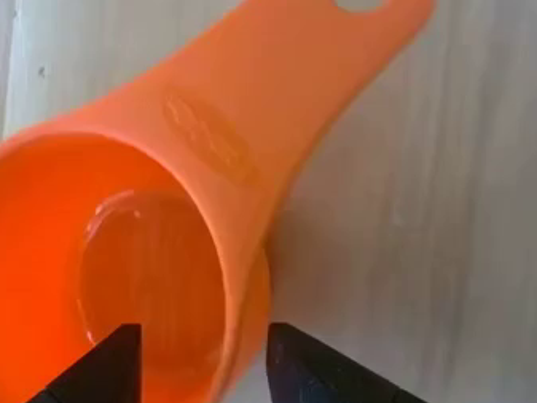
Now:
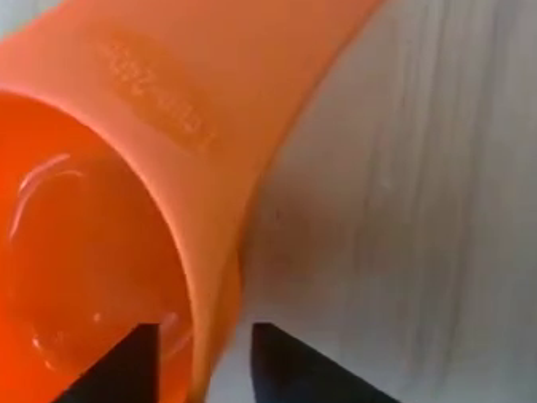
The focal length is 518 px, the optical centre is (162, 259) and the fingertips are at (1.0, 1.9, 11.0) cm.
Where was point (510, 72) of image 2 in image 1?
[499, 133]
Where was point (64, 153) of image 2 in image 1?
[131, 188]
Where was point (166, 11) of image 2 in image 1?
[225, 83]
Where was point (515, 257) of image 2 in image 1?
[508, 282]
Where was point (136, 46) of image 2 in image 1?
[195, 104]
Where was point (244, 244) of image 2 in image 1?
[275, 262]
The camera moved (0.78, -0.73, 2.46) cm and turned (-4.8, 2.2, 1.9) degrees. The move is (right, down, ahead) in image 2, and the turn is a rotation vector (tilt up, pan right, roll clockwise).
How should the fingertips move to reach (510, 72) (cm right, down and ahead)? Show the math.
In image 1: (499, 133)
Lens distortion: small
Corrected for the turn = (499, 133) rotated by (4.8, -2.2, -1.9) degrees = (474, 79)
Parallax in x = 474 - 510 = -36 px
Pixels from centre = 474 - 162 = 312 px
Depth = (focal length * move right - pixels from centre * move ahead) / parallax = (518 * 0.78 - 312 * 2.46) / (-36) = (404.04 - 767.52) / (-36) = -363.48 / (-36) = 10.1 cm
Right of the camera = (x - centre x) * depth / focal length = (510 - 162) * 10.1 / 518 = 6.8 cm
Down from the camera = (y - centre y) * depth / focal length = (72 - 259) * 10.1 / 518 = -3.6 cm
From the fingertips = (right, down, depth) - fingertips = (6.8, -3.6, 10.1) - (1.0, 1.9, 11.0) = (5.8, -5.5, -0.9) cm
Between the fingers? no
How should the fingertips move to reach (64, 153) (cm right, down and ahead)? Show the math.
In image 1: (131, 188)
Lens distortion: small
Corrected for the turn = (131, 188) rotated by (4.8, -2.2, -1.9) degrees = (107, 144)
Parallax in x = 107 - 64 = 43 px
Pixels from centre = 107 - 162 = -55 px
Depth = (focal length * move right - pixels from centre * move ahead) / parallax = (518 * 0.78 - (-55) * 2.46) / 43 = (404.04 - (-135.3)) / 43 = 539.34 / 43 = 12.5 cm
Right of the camera = (x - centre x) * depth / focal length = (64 - 162) * 12.5 / 518 = -2.4 cm
Down from the camera = (y - centre y) * depth / focal length = (153 - 259) * 12.5 / 518 = -2.6 cm
From the fingertips = (right, down, depth) - fingertips = (-2.4, -2.6, 12.5) - (1.0, 1.9, 11.0) = (-3.4, -4.5, 1.5) cm
Between the fingers? no
